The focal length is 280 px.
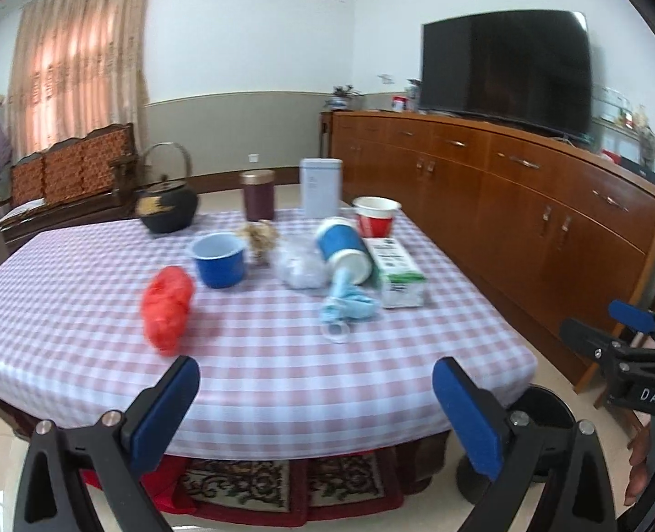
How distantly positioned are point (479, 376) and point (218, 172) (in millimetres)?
2706

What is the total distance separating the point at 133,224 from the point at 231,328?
1.655 ft

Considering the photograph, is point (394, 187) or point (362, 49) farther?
point (362, 49)

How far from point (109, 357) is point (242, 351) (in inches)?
6.09

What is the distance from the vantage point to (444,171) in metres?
1.215

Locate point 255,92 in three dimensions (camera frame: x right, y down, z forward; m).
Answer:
(-0.643, -1.635, 2.196)

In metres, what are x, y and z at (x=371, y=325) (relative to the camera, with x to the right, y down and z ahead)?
(0.049, 0.065, 0.302)

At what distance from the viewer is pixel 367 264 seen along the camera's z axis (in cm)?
35.5

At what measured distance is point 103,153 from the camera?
67.72 inches

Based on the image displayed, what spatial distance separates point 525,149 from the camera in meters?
0.783

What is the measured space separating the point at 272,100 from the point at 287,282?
255.4cm

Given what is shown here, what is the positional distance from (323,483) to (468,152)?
4.189 feet

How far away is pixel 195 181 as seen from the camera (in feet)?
7.818

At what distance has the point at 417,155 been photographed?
1.369 m

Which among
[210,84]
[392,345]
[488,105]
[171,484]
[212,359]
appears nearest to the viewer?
[212,359]

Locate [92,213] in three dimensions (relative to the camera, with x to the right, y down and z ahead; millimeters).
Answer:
(-1694, -414, 1482)

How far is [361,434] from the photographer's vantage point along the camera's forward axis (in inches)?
8.62

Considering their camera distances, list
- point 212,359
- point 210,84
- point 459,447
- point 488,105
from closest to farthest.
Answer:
point 212,359, point 459,447, point 488,105, point 210,84

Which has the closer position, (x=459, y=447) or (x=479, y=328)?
(x=479, y=328)

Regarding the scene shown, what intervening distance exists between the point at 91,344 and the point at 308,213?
18.64 inches

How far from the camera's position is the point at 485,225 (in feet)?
3.451

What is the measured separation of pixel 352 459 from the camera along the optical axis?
457mm

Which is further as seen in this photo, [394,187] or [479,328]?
[394,187]
